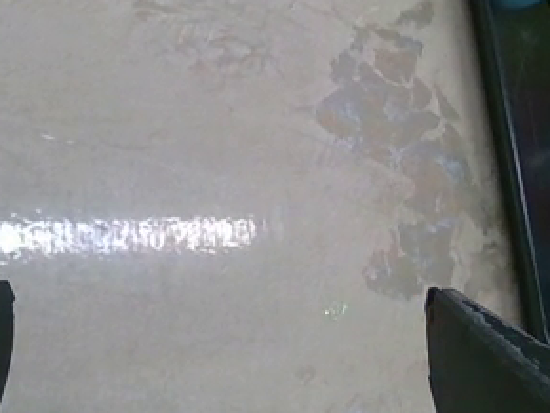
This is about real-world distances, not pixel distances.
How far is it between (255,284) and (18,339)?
106mm

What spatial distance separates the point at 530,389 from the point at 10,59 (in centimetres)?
25.6

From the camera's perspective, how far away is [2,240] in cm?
28.1

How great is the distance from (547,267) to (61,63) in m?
0.294

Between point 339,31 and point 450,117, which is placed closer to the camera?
point 339,31

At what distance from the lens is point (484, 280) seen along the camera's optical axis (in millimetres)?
408

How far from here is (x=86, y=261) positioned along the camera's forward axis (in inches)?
11.66

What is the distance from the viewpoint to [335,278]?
35.7cm

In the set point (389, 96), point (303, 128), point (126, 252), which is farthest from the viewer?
point (389, 96)

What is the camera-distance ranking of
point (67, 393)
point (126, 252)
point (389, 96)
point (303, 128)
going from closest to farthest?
point (67, 393) → point (126, 252) → point (303, 128) → point (389, 96)

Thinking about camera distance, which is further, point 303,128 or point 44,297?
point 303,128

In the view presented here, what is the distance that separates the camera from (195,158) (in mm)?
330

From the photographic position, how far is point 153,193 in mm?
316

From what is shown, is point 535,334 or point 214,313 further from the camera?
point 535,334

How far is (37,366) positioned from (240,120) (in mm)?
141

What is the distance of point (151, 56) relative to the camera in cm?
32.6

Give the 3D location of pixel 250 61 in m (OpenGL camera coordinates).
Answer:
(-0.012, 0.069, -0.353)

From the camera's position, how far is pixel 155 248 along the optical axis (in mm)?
312

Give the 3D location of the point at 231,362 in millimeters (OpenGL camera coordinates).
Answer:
(-19, -67, -322)

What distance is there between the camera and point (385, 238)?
0.377m

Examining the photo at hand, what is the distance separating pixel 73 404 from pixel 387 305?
0.526ft

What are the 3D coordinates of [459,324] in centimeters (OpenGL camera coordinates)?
(3.1, -2.0, -12.5)
